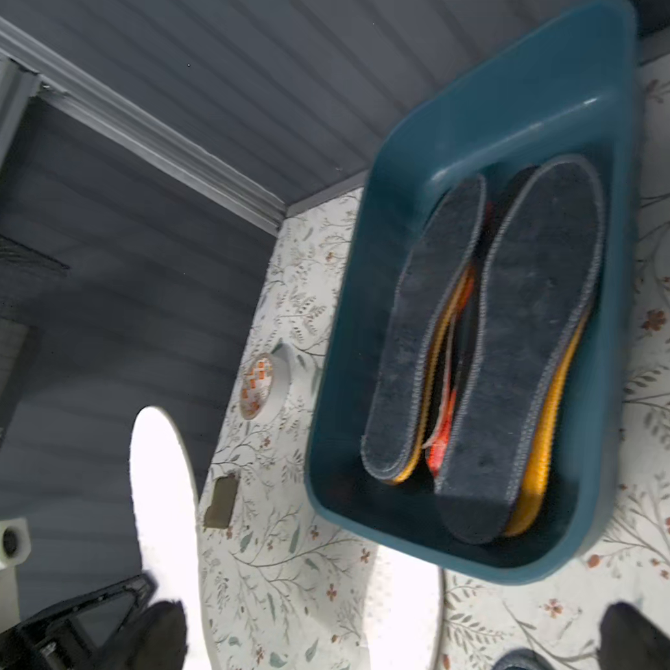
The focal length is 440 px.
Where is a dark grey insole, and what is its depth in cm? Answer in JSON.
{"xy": [442, 251], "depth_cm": 36.9}
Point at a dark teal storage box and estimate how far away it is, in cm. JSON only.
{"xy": [550, 100], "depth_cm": 34.6}
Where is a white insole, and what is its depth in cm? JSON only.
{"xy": [161, 475], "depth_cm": 30.2}
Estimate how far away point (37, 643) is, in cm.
29.1
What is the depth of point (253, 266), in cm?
80.1
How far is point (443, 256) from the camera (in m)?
0.365
